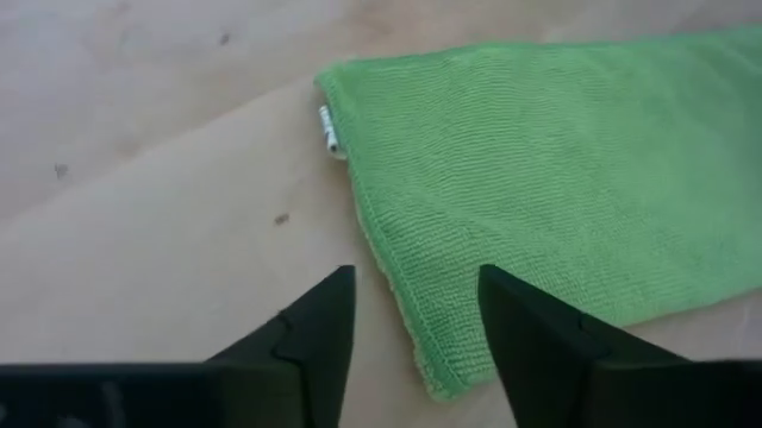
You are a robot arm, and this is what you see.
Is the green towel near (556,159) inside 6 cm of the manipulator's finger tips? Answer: no
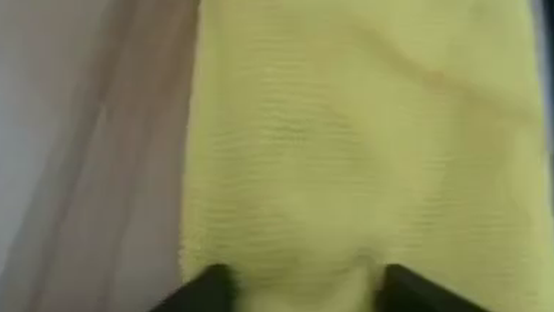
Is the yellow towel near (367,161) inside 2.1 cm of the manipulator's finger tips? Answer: no
